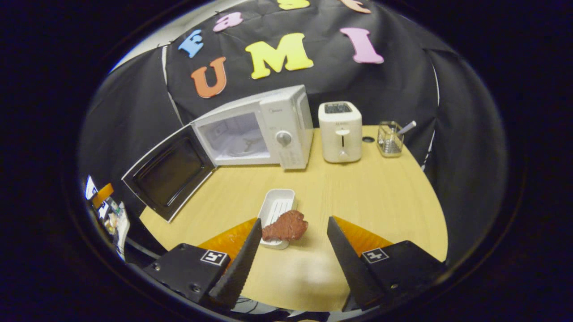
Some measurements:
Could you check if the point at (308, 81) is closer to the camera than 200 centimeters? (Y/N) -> Y
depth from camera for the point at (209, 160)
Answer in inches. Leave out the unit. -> 21.1
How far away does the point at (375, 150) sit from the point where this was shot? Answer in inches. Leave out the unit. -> 17.4
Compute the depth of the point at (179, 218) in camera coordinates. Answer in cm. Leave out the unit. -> 36.5
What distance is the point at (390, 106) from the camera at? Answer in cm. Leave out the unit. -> 57.6
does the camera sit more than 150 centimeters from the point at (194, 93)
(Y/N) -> N
